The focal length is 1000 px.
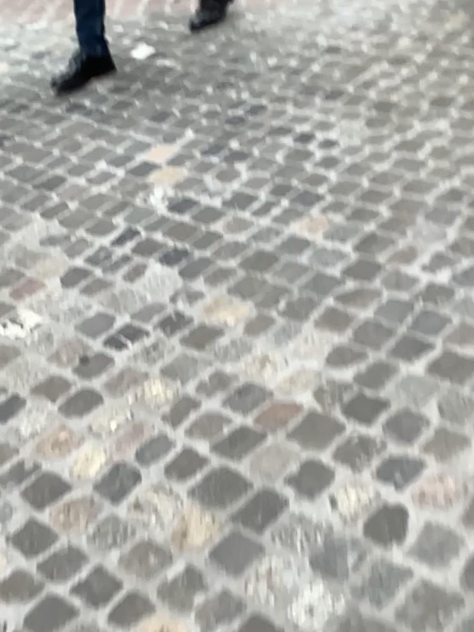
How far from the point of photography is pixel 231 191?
2851 mm

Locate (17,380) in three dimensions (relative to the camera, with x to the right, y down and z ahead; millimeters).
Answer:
(-507, 152, 2334)

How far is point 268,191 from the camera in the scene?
2815mm

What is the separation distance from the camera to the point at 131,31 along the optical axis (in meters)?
4.03

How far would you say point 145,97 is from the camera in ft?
11.4

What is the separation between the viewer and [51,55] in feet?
13.1

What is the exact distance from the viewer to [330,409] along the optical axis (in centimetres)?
206

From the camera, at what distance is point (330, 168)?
2.86 meters

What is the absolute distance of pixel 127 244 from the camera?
8.94ft

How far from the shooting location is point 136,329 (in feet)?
7.92

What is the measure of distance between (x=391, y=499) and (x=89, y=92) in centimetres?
223

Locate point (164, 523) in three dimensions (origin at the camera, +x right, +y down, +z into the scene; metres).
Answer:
(-0.14, 0.39, 1.89)

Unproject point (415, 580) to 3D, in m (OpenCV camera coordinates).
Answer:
(0.30, 0.45, 1.68)
